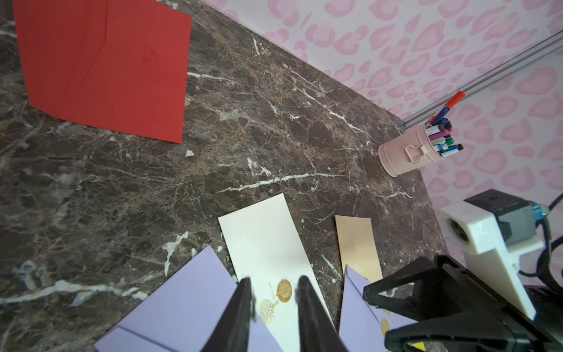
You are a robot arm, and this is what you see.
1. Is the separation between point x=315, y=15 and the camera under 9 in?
no
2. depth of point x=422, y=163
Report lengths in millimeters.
Close to 467 mm.
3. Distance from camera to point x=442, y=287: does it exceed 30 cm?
no
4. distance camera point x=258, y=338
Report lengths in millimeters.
Somewhere near 222 mm.
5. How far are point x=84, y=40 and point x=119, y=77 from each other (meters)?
Roughly 0.045 m in a straight line.
